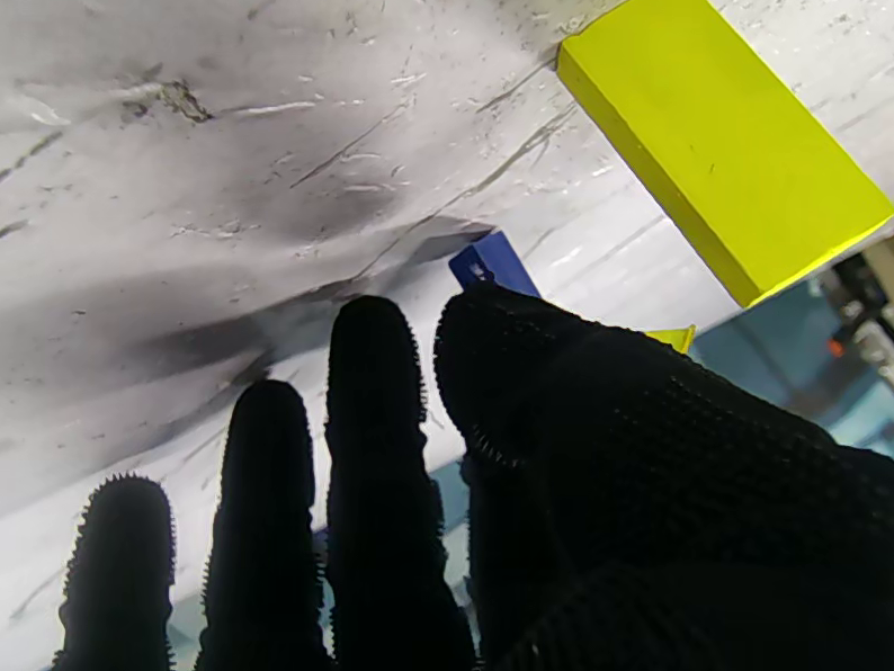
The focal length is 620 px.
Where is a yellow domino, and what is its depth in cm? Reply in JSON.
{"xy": [756, 181], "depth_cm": 7.5}
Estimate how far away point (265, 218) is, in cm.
8.2
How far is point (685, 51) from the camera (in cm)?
7.9
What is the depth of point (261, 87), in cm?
6.4
